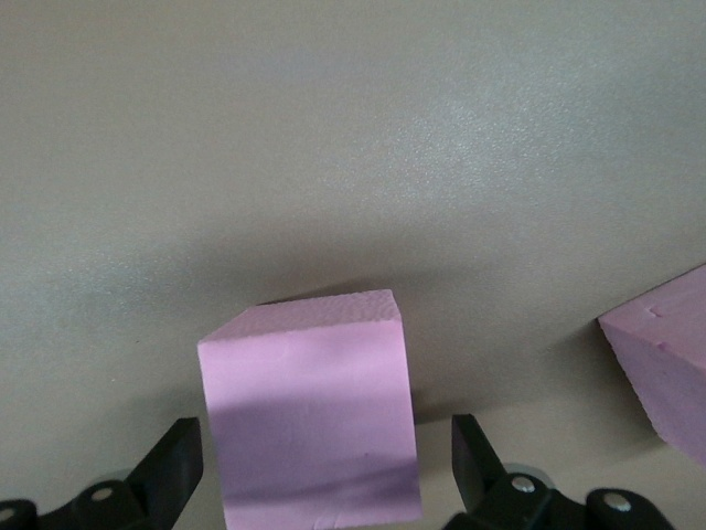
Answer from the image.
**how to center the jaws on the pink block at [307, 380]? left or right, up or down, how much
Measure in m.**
left: 0.003, up: 0.032

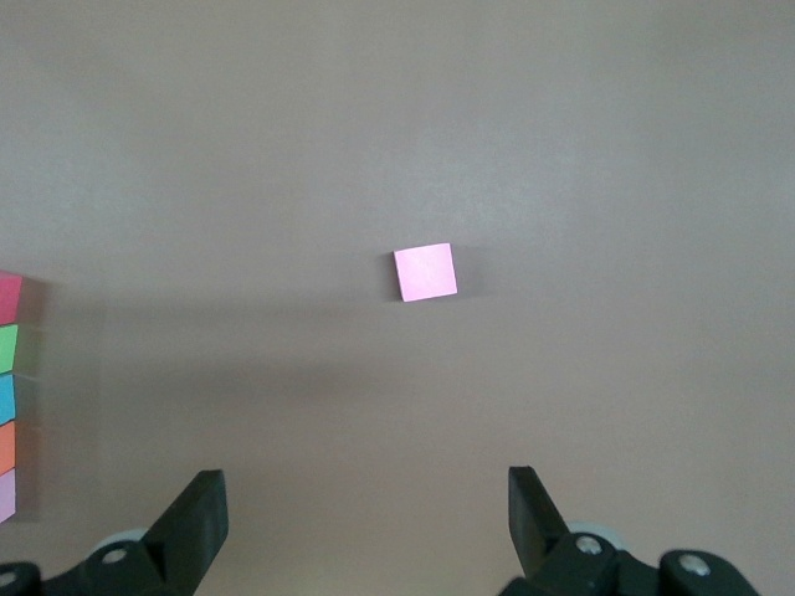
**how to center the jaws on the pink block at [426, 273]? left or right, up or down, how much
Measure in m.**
right: 0.044, up: 0.045

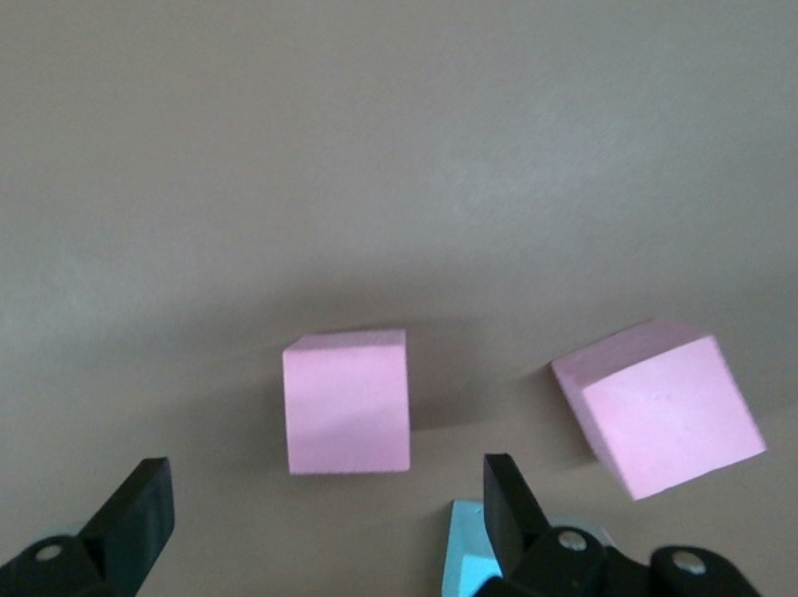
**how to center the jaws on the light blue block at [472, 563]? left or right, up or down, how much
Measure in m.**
right: 0.065, down: 0.094

